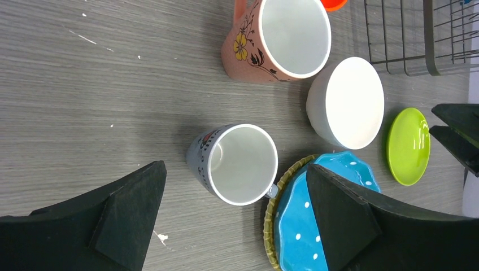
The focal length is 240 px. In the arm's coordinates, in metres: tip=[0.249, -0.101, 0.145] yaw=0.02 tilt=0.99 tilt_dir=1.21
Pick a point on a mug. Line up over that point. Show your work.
Mug: at (231, 154)
Spot straight below the gripper: (204, 160)
Error right in the picture ~ 0.052 m
Error up in the picture ~ 0.000 m
Picture right, in the arm's axes = (cos(yaw), sin(yaw)) = (cos(0.02), sin(0.02)) = (1.000, 0.020)
Picture up, in the arm's axes = (-sin(yaw), cos(yaw)) = (-0.020, 1.000)
Move = error right * picture right + error up * picture up = 0.052 * (1.000, 0.020) + 0.000 * (-0.020, 1.000) = (0.052, 0.001) m
Goal = tip + move = (0.249, -0.101) + (0.052, 0.001) = (0.301, -0.100) m
Length of the move = sqrt(0.052**2 + 0.001**2) = 0.052 m
Lined up before the move (within 0.02 m)? 0.052 >= 0.02, so no
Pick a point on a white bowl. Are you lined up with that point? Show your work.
White bowl: at (344, 103)
Spot straight below the gripper: (204, 160)
Error right in the picture ~ 0.224 m
Error up in the picture ~ 0.068 m
Picture right, in the arm's axes = (cos(yaw), sin(yaw)) = (cos(0.02), sin(0.02)) = (1.000, 0.020)
Picture up, in the arm's axes = (-sin(yaw), cos(yaw)) = (-0.020, 1.000)
Move = error right * picture right + error up * picture up = 0.224 * (1.000, 0.020) + 0.068 * (-0.020, 1.000) = (0.223, 0.072) m
Goal = tip + move = (0.249, -0.101) + (0.223, 0.072) = (0.472, -0.029) m
Length of the move = sqrt(0.223**2 + 0.072**2) = 0.234 m
Lined up (within 0.02 m)? 0.234 >= 0.02, so no
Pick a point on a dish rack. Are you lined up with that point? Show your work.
Dish rack: at (428, 53)
Spot straight below the gripper: (204, 160)
Error right in the picture ~ 0.288 m
Error up in the picture ~ 0.124 m
Picture right, in the arm's axes = (cos(yaw), sin(yaw)) = (cos(0.02), sin(0.02)) = (1.000, 0.020)
Picture up, in the arm's axes = (-sin(yaw), cos(yaw)) = (-0.020, 1.000)
Move = error right * picture right + error up * picture up = 0.288 * (1.000, 0.020) + 0.124 * (-0.020, 1.000) = (0.286, 0.130) m
Goal = tip + move = (0.249, -0.101) + (0.286, 0.130) = (0.535, 0.029) m
Length of the move = sqrt(0.286**2 + 0.130**2) = 0.314 m
Lined up (within 0.02 m)? 0.314 >= 0.02, so no
